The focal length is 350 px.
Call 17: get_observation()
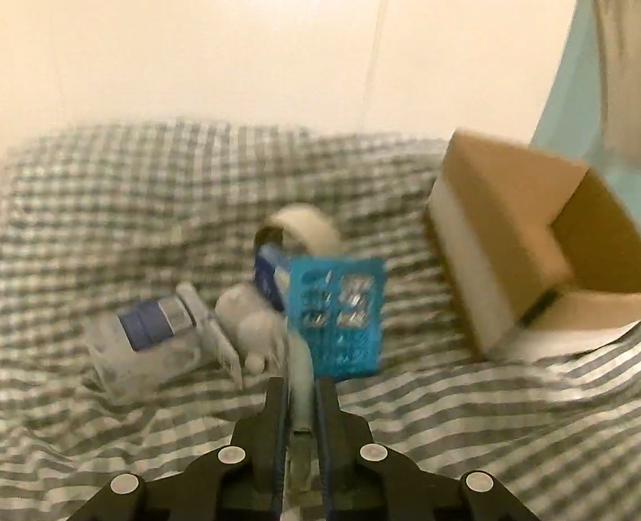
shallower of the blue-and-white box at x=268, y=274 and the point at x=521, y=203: the blue-and-white box at x=268, y=274
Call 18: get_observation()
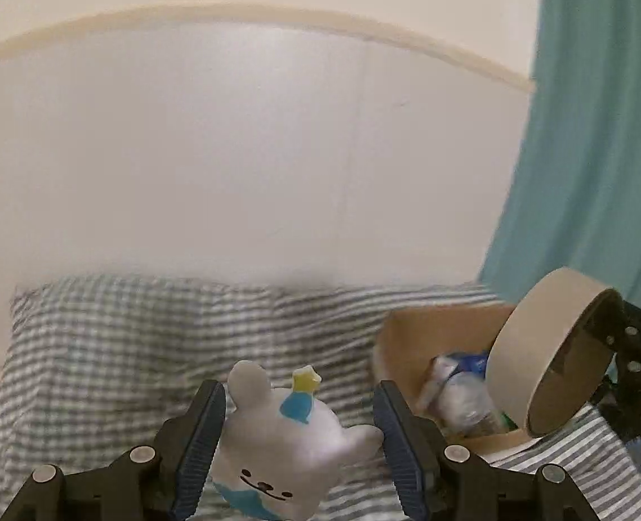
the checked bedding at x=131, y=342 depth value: 40.1cm
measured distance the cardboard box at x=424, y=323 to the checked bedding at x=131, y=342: 38.8cm
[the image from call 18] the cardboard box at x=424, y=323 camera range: 43.0cm
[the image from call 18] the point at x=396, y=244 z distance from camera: 57.1cm
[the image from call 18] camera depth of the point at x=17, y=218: 36.9cm
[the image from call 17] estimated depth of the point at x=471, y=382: 21.9cm
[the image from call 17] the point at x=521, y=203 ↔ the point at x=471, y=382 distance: 25.4cm
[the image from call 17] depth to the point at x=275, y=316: 26.9cm
